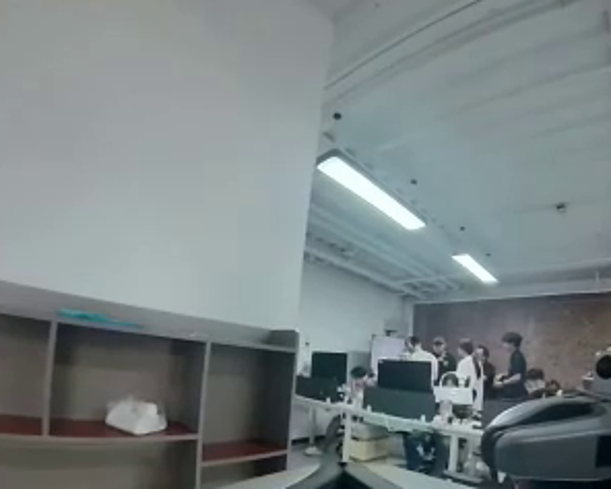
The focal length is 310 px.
Operator: Which one is closer to the lens, the point at (391, 298) or the point at (494, 155), in this image?
Robot: The point at (494, 155).
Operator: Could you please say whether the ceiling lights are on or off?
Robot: The ceiling lights are on.
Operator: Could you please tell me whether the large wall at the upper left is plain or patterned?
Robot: The large wall at the upper left is plain, with no visible pattern.
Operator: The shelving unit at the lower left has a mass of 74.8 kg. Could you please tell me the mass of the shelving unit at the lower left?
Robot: 74.8 kg
Operator: Find which of the point at (451, 135) and the point at (434, 240) lies farther from the camera.
Robot: The point at (434, 240).
Operator: How far back from the lens is the shelf near (71, 399)? Don't use digits.
Robot: Two feet.
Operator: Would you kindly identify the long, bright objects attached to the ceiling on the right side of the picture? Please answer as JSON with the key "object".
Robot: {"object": "ceiling lights"}
